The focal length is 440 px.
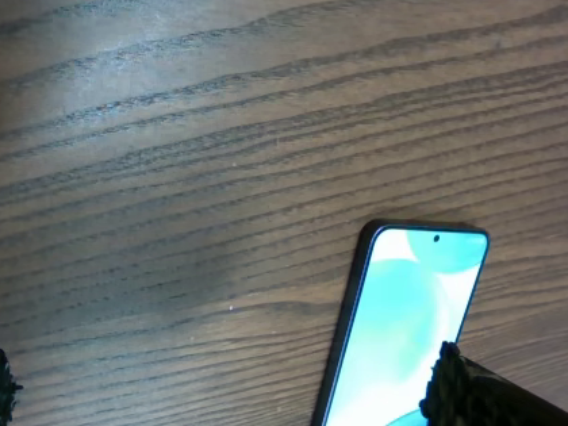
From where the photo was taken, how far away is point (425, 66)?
0.624 ft

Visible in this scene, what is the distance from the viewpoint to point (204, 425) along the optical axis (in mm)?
187

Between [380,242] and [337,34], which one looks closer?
[337,34]

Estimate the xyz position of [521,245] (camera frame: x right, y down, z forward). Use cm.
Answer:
(13.0, 1.8, 26.1)

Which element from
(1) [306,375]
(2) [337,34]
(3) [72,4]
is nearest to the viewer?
(3) [72,4]

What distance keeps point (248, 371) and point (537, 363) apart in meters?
0.221

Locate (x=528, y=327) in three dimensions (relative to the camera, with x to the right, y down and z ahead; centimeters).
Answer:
(15.0, 7.2, 29.2)

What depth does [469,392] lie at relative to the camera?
0.089 meters

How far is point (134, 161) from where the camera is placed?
141 millimetres

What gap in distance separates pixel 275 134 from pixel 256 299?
0.221ft

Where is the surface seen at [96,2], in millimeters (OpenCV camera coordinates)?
(-54, -62, 122)

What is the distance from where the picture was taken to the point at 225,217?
163mm

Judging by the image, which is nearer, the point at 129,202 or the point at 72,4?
the point at 72,4

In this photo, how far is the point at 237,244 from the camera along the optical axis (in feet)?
0.555

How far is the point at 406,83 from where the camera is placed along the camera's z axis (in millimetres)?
188

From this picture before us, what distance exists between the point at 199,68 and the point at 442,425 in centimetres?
12.1

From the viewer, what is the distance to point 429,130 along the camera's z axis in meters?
0.202

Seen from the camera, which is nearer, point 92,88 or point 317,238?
point 92,88

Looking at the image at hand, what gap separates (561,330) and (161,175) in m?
0.294

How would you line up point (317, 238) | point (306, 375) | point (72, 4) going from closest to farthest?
1. point (72, 4)
2. point (317, 238)
3. point (306, 375)

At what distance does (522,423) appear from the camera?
0.074 metres

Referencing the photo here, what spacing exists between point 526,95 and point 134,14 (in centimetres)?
18.8

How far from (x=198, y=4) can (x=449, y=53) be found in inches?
4.40
